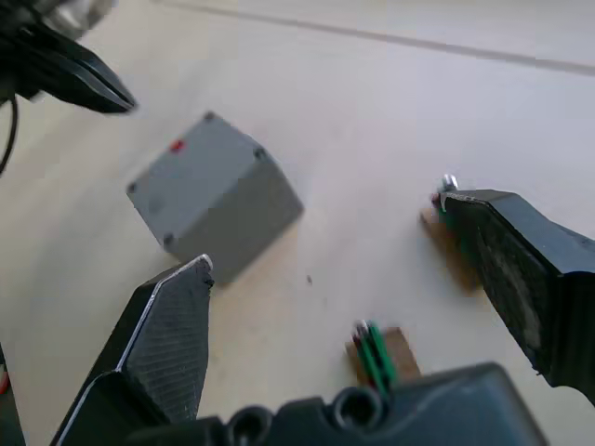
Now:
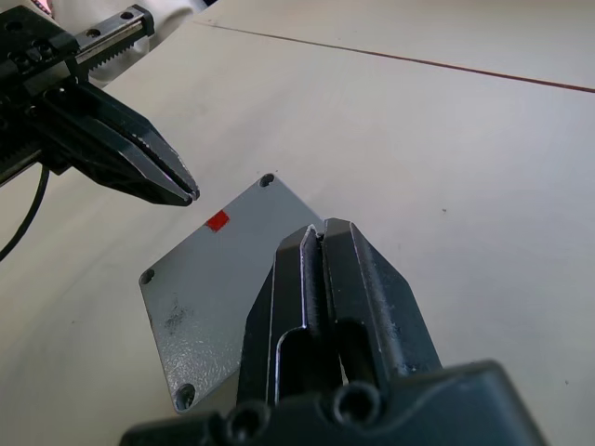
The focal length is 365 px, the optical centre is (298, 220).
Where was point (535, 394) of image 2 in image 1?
[398, 209]
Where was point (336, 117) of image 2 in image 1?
[283, 54]
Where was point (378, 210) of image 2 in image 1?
[312, 117]
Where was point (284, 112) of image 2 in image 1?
[242, 52]
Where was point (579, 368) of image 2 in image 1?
[424, 193]
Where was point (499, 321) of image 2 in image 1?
[383, 175]
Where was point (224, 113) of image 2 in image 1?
[192, 55]
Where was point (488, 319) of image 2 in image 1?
[376, 174]
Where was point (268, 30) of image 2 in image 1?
out of view
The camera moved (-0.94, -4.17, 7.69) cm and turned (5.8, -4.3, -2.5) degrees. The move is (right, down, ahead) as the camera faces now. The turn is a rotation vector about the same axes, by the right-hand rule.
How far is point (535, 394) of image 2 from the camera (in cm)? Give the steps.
In image 1: (398, 209)
Lens distortion: small
Corrected for the turn = (398, 209) rotated by (-5.8, 4.3, 2.5) degrees = (428, 251)
Parallax in y = 251 − 394 = -143 px
Pixels from centre = 251 − 220 = 31 px
Depth = (focal length × move down − pixels from centre × move ahead) ÷ parallax = (365 × (-4.17) − 31 × 7.69) ÷ (-143) = (-1522.05 − 238.39) ÷ (-143) = -1760.44 ÷ (-143) = 12.3 cm
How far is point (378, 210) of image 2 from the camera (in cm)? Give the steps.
In image 1: (312, 117)
Lens distortion: small
Corrected for the turn = (312, 117) rotated by (-5.8, 4.3, 2.5) degrees = (343, 157)
Parallax in y = 157 − 210 = -53 px
Pixels from centre = 157 − 220 = -63 px
Depth = (focal length × move down − pixels from centre × move ahead) ÷ parallax = (365 × (-4.17) − (-63) × 7.69) ÷ (-53) = (-1522.05 − (-484.47)) ÷ (-53) = -1037.58 ÷ (-53) = 19.6 cm
